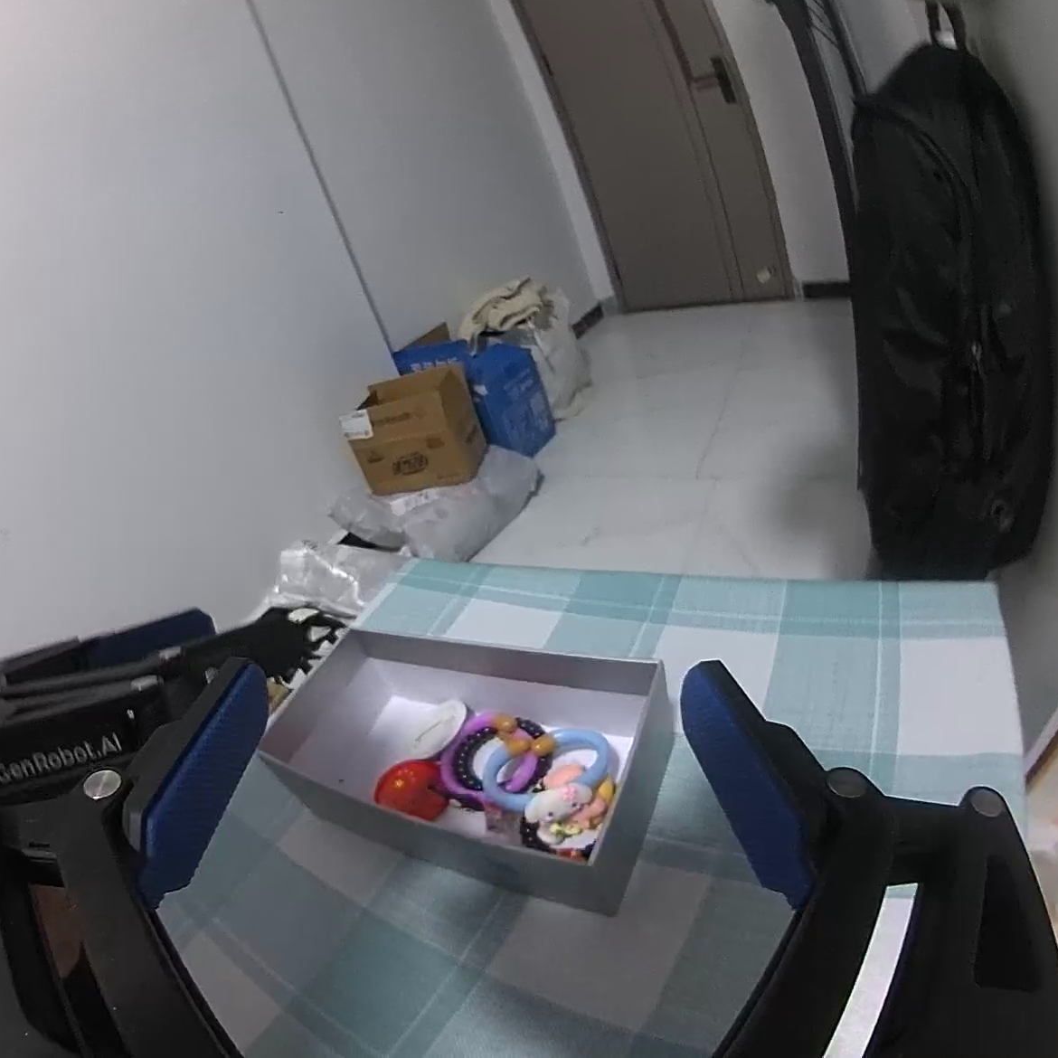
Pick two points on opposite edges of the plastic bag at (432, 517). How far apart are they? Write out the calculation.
Actual size ~ 42.1 cm
Opposite edges: (365, 538), (536, 485)
Apparent size = sqrt((536 - 365)**2 + (538 - 485)**2) = 179 px
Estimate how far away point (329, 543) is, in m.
1.309
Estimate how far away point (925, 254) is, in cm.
24.3
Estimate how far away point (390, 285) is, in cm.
143.8
